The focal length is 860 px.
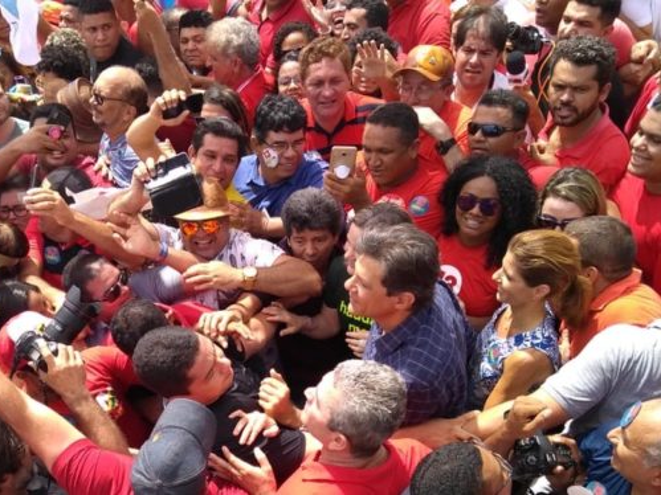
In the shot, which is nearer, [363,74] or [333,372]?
[333,372]

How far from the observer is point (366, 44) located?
16.4 feet

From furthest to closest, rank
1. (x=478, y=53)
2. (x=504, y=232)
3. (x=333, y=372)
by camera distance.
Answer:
(x=478, y=53) → (x=504, y=232) → (x=333, y=372)

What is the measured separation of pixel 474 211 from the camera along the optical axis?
3.69 meters

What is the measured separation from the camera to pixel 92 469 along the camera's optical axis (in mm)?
2517

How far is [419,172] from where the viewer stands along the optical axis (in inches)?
166

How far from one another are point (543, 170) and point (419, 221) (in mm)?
647

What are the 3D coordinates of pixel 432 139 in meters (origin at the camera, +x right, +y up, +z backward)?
(0.52, 0.55, -4.38)

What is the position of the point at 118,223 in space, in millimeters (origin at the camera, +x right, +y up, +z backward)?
(-933, 108, -3790)

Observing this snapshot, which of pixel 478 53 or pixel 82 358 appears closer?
pixel 82 358

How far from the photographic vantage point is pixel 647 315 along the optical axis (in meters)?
3.06

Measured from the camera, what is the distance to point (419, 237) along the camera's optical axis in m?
3.02

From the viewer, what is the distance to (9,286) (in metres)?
3.78

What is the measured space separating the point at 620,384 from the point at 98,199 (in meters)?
2.49

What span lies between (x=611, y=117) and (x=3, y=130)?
12.0ft

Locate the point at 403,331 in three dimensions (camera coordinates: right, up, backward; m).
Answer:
(0.25, -0.29, -2.95)

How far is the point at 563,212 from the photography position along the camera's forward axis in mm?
3620

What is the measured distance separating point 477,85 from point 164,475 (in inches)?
134

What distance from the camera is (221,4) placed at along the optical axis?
21.8 feet

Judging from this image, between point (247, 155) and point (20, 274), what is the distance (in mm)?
1313

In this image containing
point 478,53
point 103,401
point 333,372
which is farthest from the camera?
point 478,53

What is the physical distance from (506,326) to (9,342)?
1862mm

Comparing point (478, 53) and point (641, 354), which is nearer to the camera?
point (641, 354)
